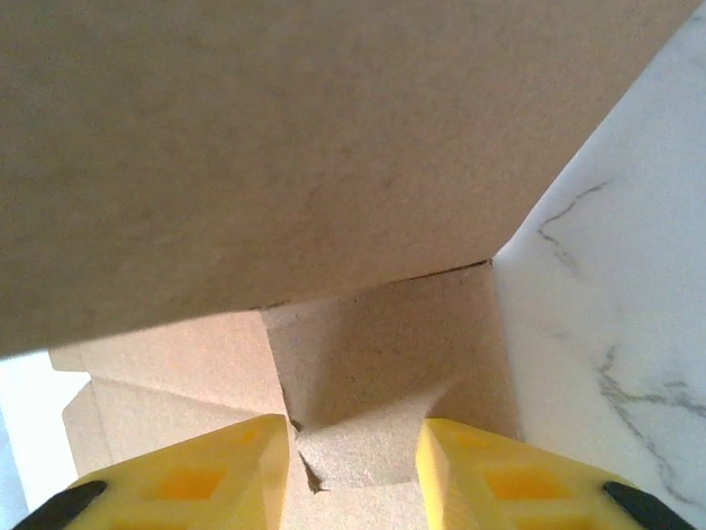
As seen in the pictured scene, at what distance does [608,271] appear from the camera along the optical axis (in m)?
0.075

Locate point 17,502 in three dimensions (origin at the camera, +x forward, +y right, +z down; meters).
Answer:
(0.572, -0.437, 0.309)

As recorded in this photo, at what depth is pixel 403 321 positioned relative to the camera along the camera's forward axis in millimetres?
84

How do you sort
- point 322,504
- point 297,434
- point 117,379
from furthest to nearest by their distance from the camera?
point 117,379, point 322,504, point 297,434

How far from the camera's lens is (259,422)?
8.5cm

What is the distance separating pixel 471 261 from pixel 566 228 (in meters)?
0.017

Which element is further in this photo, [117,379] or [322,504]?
[117,379]

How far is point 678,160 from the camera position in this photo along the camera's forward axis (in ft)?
0.215

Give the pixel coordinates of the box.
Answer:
(333, 141)

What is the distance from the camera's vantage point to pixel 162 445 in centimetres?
22.3

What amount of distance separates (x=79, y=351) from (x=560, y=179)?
0.308 meters

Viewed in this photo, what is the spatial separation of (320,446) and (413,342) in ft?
0.133

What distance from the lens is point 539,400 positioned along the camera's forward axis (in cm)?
8.7

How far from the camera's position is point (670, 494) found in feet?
0.246

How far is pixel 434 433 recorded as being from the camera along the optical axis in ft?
0.273

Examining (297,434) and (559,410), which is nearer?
(559,410)

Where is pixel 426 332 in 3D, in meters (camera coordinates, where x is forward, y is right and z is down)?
(0.082, 0.014, 0.013)
